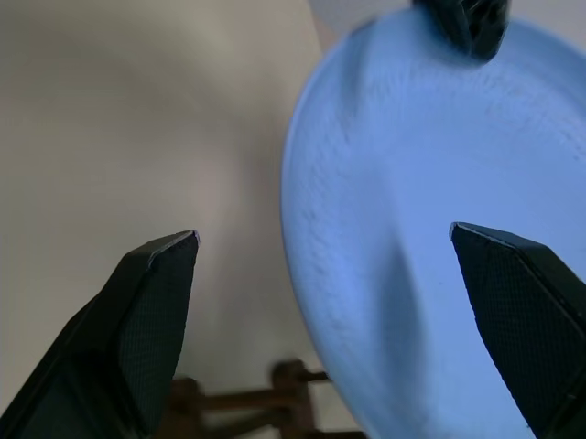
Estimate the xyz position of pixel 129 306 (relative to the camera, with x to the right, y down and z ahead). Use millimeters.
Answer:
(-28, 15, 63)

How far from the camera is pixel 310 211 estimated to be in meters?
0.12

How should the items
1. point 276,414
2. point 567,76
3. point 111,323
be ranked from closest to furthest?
1. point 111,323
2. point 567,76
3. point 276,414

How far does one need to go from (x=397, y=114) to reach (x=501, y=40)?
0.06 meters

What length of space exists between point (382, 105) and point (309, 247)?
0.07 metres

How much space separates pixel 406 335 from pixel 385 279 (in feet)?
0.06

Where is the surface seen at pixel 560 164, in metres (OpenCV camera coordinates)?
(0.127, -0.026, 0.167)

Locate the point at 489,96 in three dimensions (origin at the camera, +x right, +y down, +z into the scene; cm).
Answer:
(9.0, -5.5, 16.2)

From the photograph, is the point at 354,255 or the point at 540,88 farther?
the point at 540,88

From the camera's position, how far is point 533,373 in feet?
0.23

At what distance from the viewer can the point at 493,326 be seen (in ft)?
0.27

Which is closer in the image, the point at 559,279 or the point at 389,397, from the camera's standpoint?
the point at 559,279

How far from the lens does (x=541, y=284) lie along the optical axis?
6.8cm

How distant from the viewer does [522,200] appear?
15.9 cm

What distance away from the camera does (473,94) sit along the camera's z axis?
15.9cm

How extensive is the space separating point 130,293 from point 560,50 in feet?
0.65

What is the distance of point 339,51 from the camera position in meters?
0.13

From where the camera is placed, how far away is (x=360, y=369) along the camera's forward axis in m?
0.10

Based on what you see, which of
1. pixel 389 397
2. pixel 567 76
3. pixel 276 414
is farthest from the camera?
pixel 276 414

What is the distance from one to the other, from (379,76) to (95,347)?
134mm

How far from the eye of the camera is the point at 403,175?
13.5 centimetres

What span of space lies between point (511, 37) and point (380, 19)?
0.203 ft

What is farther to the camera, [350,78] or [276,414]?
[276,414]
